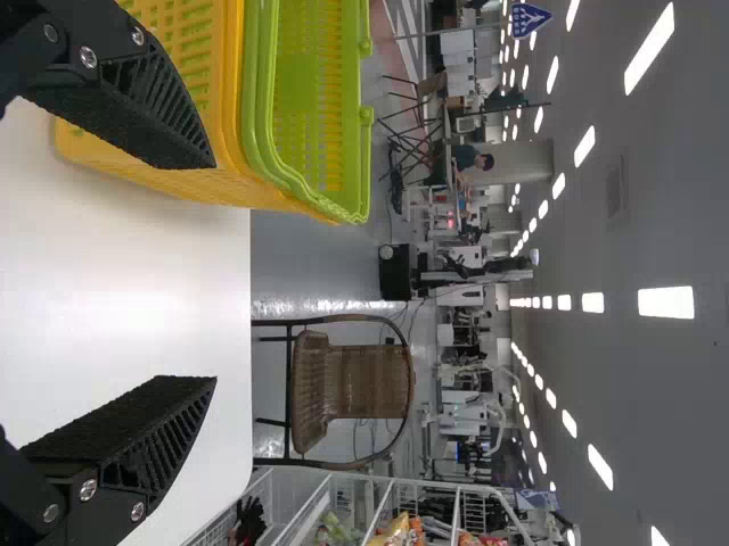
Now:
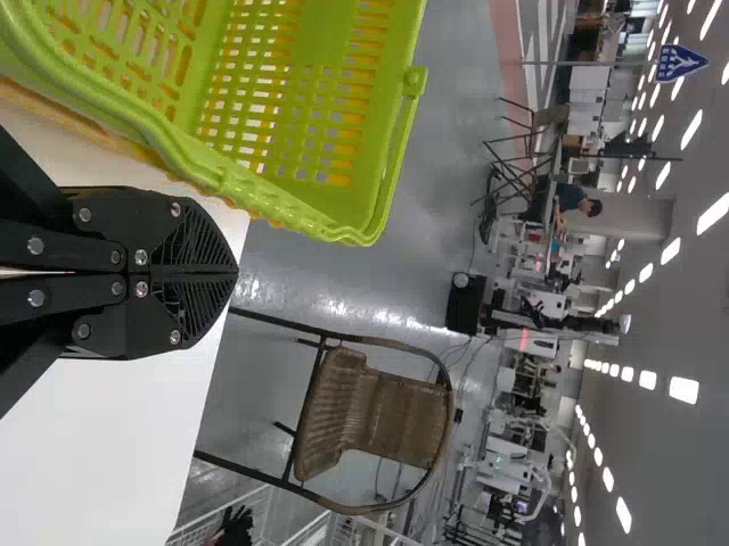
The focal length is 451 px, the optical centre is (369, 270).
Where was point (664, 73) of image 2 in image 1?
[519, 30]
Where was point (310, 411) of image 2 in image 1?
[295, 392]
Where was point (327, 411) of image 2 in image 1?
[307, 390]
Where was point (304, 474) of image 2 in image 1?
[303, 447]
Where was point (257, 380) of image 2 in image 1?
hidden
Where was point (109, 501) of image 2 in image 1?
[213, 450]
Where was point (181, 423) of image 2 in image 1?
[240, 390]
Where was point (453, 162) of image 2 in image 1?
hidden
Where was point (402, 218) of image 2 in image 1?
hidden
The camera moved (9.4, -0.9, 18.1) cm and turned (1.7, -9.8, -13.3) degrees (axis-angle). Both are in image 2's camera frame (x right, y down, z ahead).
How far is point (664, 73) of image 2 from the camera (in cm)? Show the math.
Same point in image 1: (519, 30)
Lens distortion: small
Corrected for the turn = (519, 30) rotated by (-1.7, 9.8, 13.3) degrees = (663, 80)
Disparity in y = 80 - 73 = 7 px, too small to triangulate
Depth by eye: about 501.3 cm
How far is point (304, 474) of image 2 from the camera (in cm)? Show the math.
Same point in image 1: (303, 447)
Lens distortion: small
Corrected for the turn = (303, 447) rotated by (-1.7, 9.8, 13.3) degrees = (339, 448)
Disparity in x = 339 - 304 = 35 px
Pixels from centre = 339 - 369 = -30 px
Depth = (focal length * move right - pixels from centre * move ahead) / disparity = (451 * 9.4 - (-30) * 18.1) / 35 = (4239.4 - (-543)) / 35 = 4782.4 / 35 = 136.6 cm
